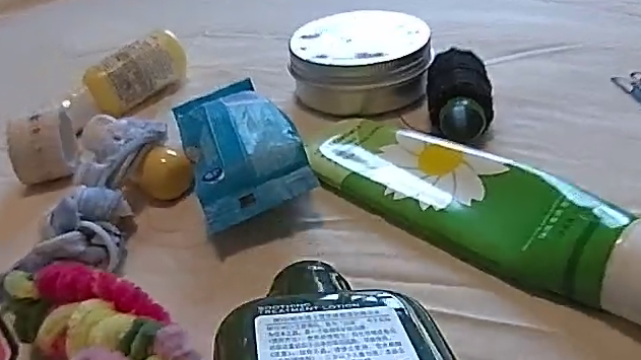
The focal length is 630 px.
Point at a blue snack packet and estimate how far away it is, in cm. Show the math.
Position in the image: (244, 149)
Endpoints: (195, 169), (294, 129)
Size in pixels = sqrt((294 - 195)**2 + (169 - 129)**2) = 107 px
True size ~ 3.9 cm
Distance from the camera = focal length * true size / size in pixels = 630 * 3.9 / 107 = 23.0 cm
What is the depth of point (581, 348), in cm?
16.8
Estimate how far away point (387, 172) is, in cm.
22.8
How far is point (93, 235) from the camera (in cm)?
20.8
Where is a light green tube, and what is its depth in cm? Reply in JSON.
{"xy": [509, 218], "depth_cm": 19.5}
